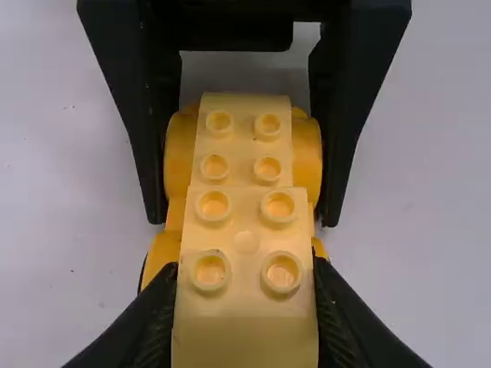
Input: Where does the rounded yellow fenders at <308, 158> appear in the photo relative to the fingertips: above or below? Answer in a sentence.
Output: In the photo, the rounded yellow fenders at <308, 158> is above the fingertips.
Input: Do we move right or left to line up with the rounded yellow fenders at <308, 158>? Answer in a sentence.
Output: The side of the gripper that the rounded yellow fenders at <308, 158> is on is the right.
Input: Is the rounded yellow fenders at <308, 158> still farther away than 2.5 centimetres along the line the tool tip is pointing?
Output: Yes.
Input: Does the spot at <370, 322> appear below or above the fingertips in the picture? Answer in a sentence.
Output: The spot at <370, 322> appears below the fingertips in the picture.
